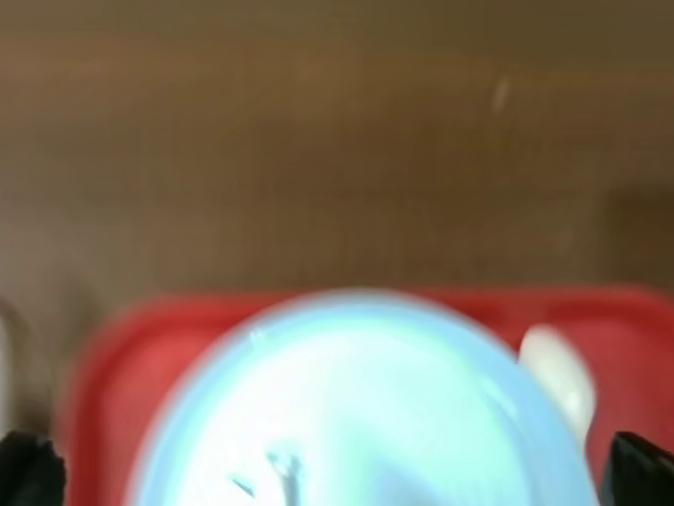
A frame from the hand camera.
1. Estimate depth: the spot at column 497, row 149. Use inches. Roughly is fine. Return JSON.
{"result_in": 13}
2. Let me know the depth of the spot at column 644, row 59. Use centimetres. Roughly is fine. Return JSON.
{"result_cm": 35}
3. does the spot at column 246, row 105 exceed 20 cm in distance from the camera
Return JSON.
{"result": true}
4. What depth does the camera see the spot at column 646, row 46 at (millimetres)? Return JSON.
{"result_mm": 340}
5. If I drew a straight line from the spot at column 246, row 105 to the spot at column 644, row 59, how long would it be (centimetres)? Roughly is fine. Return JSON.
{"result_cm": 24}
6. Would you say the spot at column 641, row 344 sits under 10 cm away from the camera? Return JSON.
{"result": false}
